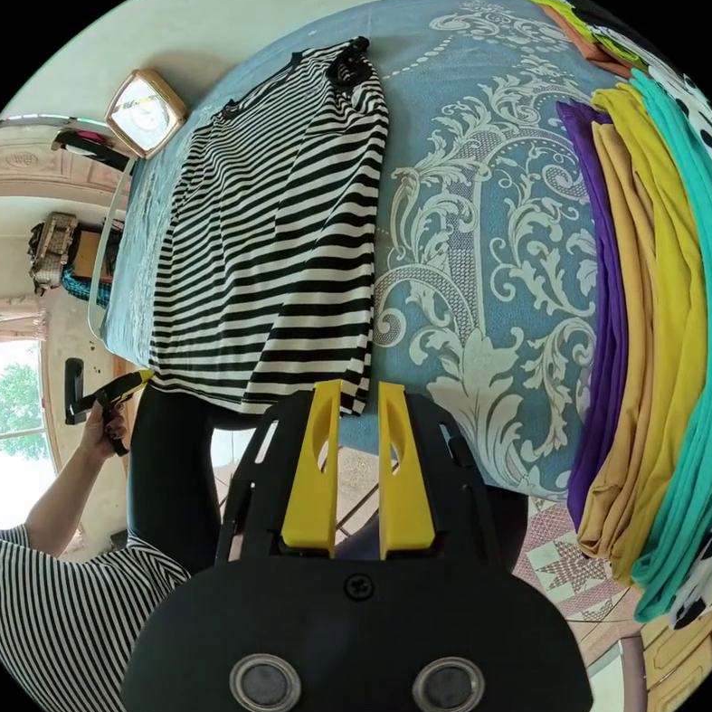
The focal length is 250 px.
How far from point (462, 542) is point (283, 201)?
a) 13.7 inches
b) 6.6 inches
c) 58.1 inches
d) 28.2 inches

a

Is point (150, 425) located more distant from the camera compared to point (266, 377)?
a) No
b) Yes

b

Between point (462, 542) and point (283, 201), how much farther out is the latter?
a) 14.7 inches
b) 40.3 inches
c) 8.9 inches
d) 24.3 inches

c

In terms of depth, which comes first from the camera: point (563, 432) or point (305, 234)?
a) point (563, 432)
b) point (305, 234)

a

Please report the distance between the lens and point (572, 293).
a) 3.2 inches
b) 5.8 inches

b

